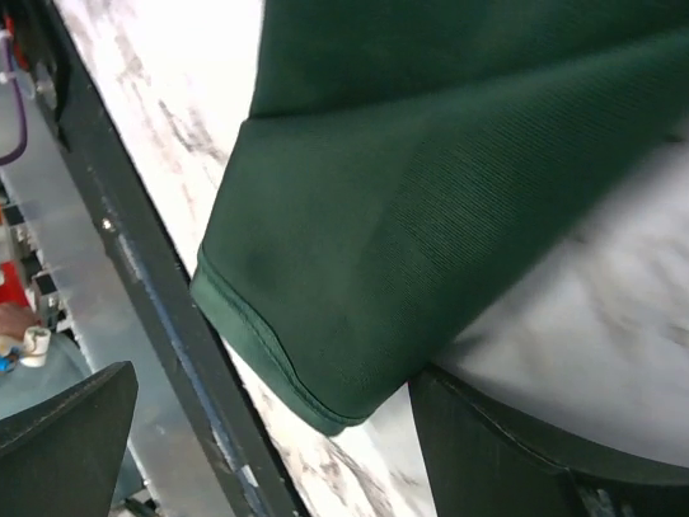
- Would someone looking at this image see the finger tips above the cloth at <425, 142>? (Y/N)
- N.
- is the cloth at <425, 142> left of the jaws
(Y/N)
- N.
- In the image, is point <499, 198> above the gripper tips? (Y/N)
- Y.
